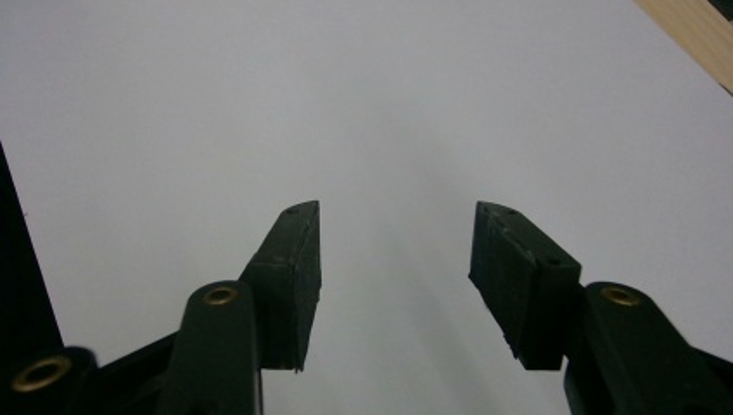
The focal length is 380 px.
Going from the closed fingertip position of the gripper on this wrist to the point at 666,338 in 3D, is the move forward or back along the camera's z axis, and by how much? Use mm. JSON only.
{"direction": "back", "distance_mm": 55}

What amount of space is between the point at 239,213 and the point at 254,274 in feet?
0.602

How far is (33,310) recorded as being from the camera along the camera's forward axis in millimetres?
226

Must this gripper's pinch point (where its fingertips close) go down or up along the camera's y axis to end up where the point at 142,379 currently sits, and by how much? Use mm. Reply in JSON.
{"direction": "down", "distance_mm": 22}

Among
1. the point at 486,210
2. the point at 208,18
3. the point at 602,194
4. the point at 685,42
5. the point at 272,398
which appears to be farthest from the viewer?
the point at 685,42

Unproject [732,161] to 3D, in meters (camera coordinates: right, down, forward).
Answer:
(0.273, -0.034, 0.279)

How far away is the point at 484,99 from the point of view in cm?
28.6

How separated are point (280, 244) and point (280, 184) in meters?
0.180

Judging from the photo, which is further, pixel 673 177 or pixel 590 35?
pixel 590 35

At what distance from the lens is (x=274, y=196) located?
25.0 centimetres

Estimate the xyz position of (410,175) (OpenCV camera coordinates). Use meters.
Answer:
(0.031, -0.022, 0.261)

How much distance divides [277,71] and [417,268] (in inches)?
7.04

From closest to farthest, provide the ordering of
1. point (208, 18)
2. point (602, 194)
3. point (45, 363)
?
point (45, 363)
point (602, 194)
point (208, 18)

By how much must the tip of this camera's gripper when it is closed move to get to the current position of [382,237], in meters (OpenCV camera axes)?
(0.002, 0.013, 0.132)

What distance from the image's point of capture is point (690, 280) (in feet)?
0.807

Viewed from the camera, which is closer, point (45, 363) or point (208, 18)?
point (45, 363)

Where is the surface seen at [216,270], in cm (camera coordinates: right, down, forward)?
(-9.2, 3.9, 23.2)

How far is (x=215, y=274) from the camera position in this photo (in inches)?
9.10

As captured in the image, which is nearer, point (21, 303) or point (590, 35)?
point (21, 303)

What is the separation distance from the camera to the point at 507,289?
0.082 meters

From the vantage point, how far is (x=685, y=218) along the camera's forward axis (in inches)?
10.29

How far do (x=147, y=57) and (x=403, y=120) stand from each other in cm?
19.8

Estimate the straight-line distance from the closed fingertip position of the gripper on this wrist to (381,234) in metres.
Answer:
0.134

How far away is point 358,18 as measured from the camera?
12.05 inches

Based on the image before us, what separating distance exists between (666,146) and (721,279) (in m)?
0.100

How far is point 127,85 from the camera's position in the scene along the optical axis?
0.892 feet

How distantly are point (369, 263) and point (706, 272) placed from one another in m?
0.225
